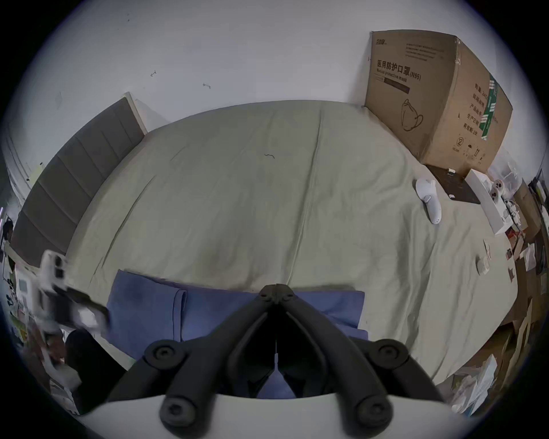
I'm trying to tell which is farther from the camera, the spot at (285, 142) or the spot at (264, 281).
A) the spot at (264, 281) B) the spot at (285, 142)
B)
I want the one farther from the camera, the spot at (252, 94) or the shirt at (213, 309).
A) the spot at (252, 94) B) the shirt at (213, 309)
A)
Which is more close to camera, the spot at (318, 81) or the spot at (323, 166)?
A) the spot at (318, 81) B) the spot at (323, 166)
B)
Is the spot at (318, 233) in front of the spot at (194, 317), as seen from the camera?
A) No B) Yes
A)
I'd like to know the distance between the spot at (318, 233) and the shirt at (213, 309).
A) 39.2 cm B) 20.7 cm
B)
